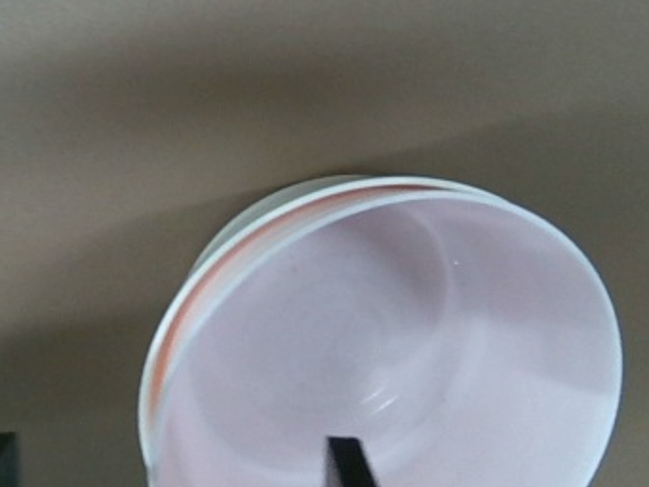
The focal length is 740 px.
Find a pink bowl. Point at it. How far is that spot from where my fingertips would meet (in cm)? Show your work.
Where the fingertips would meet: pixel (170, 467), depth ~ 16.4 cm
Pink bowl: pixel (400, 352), depth ~ 22.1 cm
Forward = object depth - fingertip depth = 22.1 - 16.4 = 5.7 cm
Right of the fingertips ~ 6.5 cm
Down from the fingertips ~ -1.3 cm
Total distance = sqrt(forward**2 + right**2 + down**2) = sqrt(5.7**2 + 6.5**2 + (-1.3)**2) = 8.7 cm
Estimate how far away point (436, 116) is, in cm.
20.9
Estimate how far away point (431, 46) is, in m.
0.203
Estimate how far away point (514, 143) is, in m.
0.215
